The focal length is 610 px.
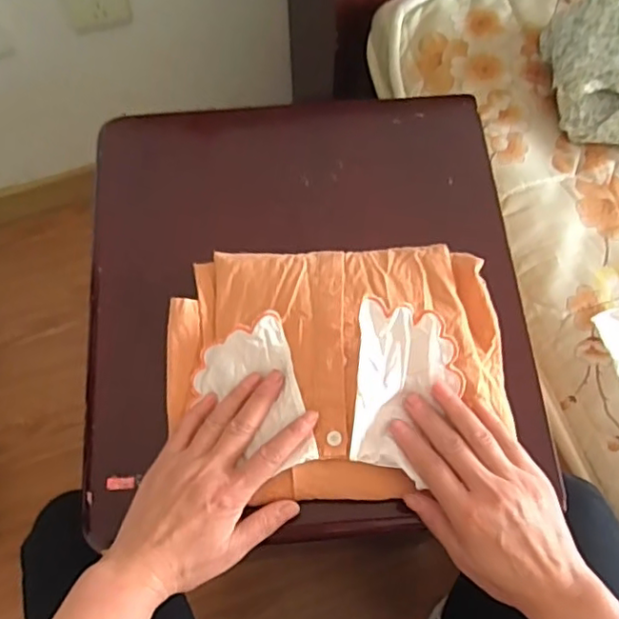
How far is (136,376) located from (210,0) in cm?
77.6

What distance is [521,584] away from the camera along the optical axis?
0.38 m

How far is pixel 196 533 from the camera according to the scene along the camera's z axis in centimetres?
40.0

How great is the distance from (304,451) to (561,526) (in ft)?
0.62

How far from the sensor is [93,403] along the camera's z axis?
49.4 centimetres

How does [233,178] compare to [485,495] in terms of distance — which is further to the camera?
[233,178]

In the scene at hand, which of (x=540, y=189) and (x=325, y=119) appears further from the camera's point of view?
(x=540, y=189)

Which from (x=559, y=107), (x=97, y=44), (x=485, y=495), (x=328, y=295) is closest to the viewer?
(x=485, y=495)

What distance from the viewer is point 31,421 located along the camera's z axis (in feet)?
3.74

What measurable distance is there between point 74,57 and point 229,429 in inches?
33.81

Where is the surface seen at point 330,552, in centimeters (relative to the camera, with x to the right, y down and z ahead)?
(3.6, 41.2, 96.9)

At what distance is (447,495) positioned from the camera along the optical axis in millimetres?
403

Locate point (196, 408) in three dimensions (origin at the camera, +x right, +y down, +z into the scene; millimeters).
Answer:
(-87, 80, 466)

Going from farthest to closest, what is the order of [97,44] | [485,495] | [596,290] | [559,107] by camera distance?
[97,44] > [559,107] > [596,290] > [485,495]

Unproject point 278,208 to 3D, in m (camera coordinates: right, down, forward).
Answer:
(-0.028, -0.088, 0.586)

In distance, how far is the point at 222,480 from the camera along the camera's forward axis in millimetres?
417

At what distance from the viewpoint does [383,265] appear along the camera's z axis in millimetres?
501

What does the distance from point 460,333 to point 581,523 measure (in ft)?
0.66

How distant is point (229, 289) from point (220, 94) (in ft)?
2.52

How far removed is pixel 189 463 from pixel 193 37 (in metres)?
0.87

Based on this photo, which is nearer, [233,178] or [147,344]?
[147,344]

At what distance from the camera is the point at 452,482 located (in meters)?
0.41

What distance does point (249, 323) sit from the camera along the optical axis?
0.48 m
